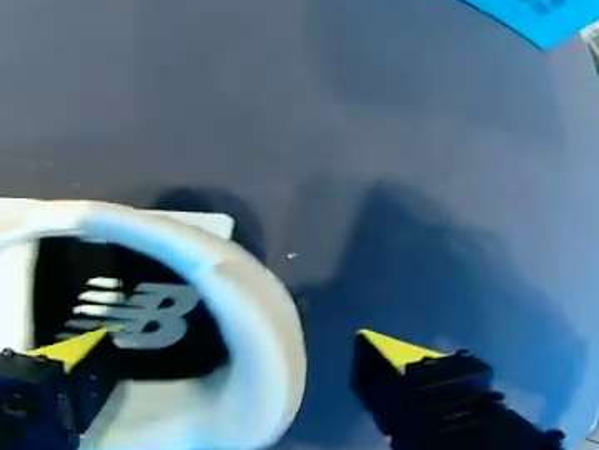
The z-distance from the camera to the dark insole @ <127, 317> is 12.9 centimetres.
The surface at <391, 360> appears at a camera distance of 8.7 centimetres.
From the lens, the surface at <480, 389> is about 7.3 centimetres away.
